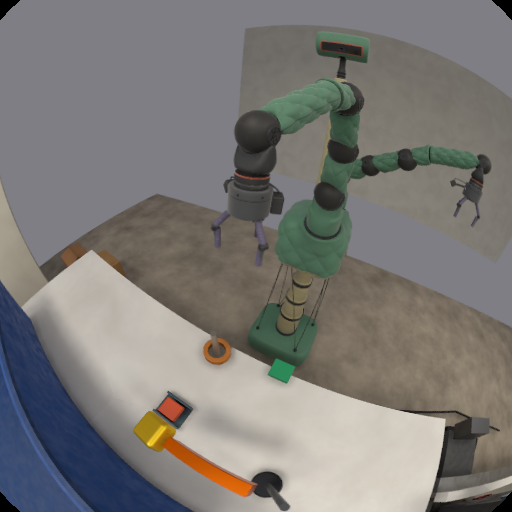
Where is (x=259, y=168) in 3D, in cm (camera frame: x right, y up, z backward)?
(0.6, 13.8, -31.1)

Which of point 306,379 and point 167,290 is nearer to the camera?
point 306,379

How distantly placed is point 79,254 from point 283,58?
220.19 inches

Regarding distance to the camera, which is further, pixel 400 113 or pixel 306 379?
pixel 400 113

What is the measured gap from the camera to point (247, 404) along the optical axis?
2.192 feet

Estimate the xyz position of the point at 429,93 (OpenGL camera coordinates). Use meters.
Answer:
(3.704, 3.469, -2.377)

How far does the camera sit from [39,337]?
0.664 meters

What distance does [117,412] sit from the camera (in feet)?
1.777

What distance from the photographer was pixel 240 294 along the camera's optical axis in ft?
6.907

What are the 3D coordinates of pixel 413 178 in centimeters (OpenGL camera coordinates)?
(365.6, 179.9, -367.8)

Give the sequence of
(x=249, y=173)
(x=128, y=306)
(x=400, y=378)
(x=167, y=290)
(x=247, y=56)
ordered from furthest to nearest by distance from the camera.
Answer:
1. (x=247, y=56)
2. (x=167, y=290)
3. (x=400, y=378)
4. (x=128, y=306)
5. (x=249, y=173)

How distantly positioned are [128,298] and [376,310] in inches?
91.18

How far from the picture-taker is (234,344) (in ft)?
5.465

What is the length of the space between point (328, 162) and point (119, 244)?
294.7 centimetres

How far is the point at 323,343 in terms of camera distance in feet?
5.614

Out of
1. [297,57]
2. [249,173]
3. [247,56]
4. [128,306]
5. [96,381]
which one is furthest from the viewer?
[247,56]

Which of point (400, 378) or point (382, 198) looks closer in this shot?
point (400, 378)

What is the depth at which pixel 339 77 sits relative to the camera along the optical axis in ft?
1.857

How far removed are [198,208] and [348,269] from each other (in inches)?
102.12

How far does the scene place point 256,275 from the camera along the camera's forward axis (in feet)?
7.663

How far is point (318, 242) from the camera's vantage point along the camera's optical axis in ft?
2.745

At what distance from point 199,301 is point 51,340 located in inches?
55.86

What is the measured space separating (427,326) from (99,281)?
3194 mm
